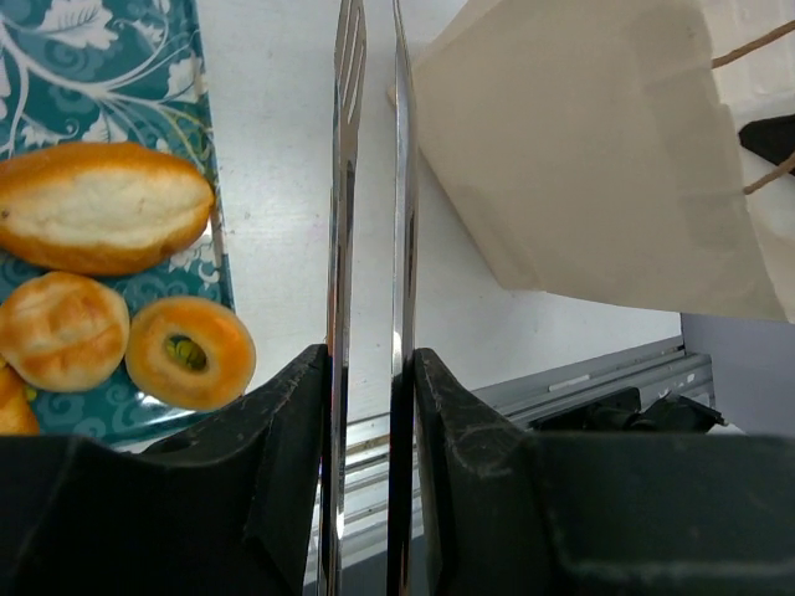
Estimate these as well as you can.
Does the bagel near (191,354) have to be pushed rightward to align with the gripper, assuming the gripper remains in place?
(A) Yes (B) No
A
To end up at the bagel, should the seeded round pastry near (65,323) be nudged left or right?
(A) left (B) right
B
